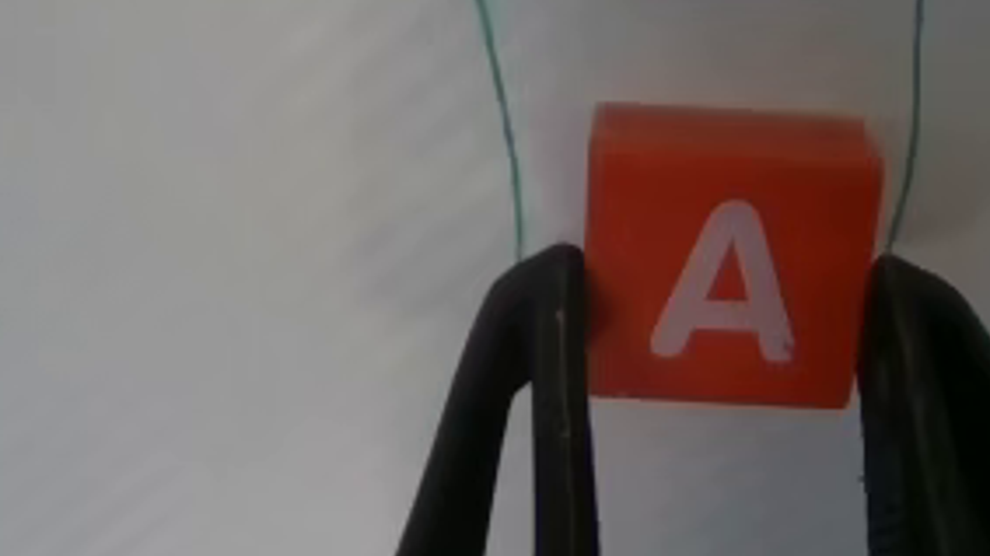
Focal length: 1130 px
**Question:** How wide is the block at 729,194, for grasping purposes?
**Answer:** 2.8 centimeters

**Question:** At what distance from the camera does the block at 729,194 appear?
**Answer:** 10.9 centimeters

